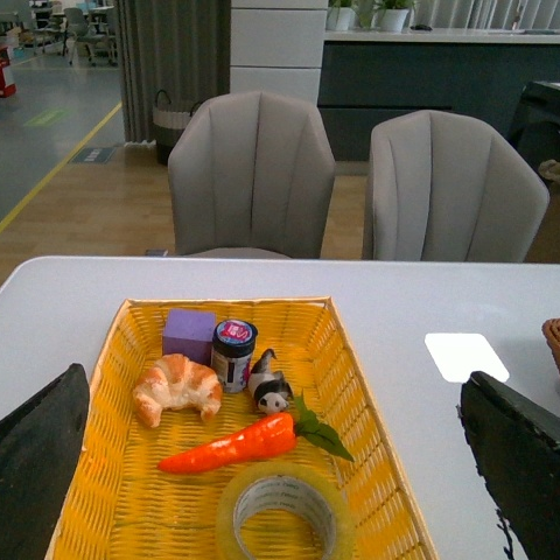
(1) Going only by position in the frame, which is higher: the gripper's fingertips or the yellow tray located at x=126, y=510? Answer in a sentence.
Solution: The gripper's fingertips are higher in the frame.
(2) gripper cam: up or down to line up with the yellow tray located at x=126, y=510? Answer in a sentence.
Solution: Move the hand down.
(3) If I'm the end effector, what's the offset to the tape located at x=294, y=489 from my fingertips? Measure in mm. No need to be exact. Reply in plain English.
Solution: To get to the tape located at x=294, y=489: 50 millimetres to the right, 287 millimetres down and 185 millimetres forward.
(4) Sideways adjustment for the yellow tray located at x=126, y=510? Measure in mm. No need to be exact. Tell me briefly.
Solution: Best guess: 100 millimetres to the left.
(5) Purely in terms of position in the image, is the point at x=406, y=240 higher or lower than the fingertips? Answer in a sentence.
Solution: In the image, the point at x=406, y=240 appears higher than the fingertips.
